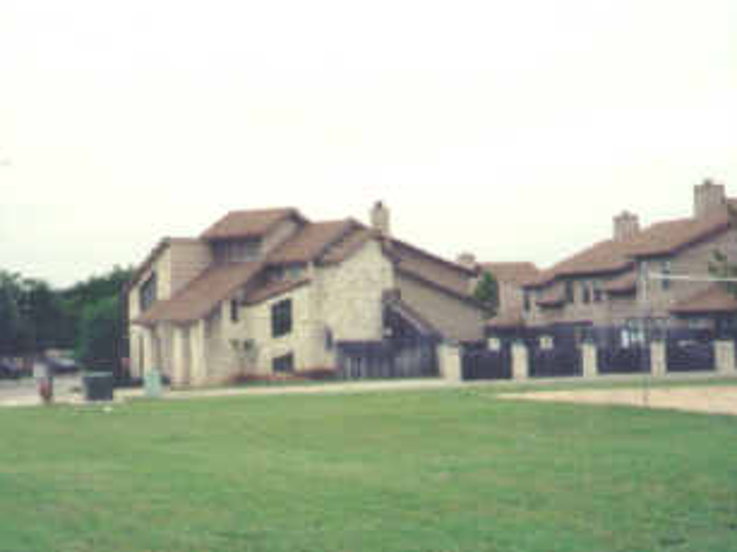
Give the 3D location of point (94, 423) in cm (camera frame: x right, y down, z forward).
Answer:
(-700, 379, 2761)

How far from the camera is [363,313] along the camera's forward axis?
2254 inches

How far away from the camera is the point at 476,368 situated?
160 feet

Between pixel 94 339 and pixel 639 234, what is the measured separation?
112ft

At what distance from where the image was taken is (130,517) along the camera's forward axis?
11.4 m

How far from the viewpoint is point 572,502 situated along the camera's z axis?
38.3 ft

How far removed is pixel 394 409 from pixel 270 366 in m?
27.5

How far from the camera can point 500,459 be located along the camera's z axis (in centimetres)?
1605

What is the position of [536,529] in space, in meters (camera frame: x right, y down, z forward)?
(1.51, 2.30, 10.16)

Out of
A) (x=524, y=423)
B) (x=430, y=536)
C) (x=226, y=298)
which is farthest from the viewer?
(x=226, y=298)

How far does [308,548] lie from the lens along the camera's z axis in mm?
9453

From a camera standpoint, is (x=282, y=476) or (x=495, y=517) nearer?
(x=495, y=517)

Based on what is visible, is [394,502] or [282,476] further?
[282,476]

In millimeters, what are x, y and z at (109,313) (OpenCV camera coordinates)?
(-16865, 2430, 70377)

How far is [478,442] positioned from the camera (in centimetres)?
1877

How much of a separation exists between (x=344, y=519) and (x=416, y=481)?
301 cm

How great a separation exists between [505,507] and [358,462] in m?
5.04

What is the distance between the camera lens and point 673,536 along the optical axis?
9669 millimetres

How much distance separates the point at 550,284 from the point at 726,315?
15.3 meters

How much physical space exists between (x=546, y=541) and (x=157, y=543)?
345 cm

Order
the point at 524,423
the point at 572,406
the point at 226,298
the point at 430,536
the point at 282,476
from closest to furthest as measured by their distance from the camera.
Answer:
the point at 430,536 → the point at 282,476 → the point at 524,423 → the point at 572,406 → the point at 226,298

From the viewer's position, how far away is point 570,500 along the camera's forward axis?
38.9ft

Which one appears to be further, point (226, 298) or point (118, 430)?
point (226, 298)
